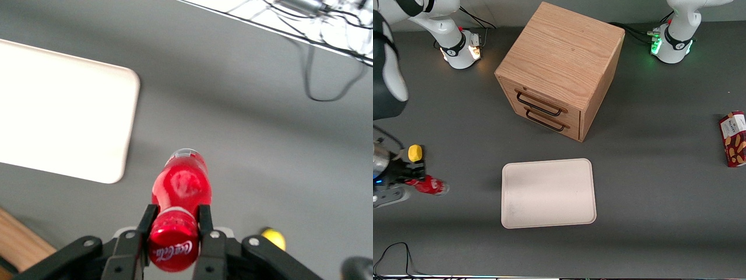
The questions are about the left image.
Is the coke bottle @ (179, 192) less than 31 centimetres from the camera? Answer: yes
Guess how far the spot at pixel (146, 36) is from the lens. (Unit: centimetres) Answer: 48.6 centimetres
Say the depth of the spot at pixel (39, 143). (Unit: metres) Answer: 0.506 metres
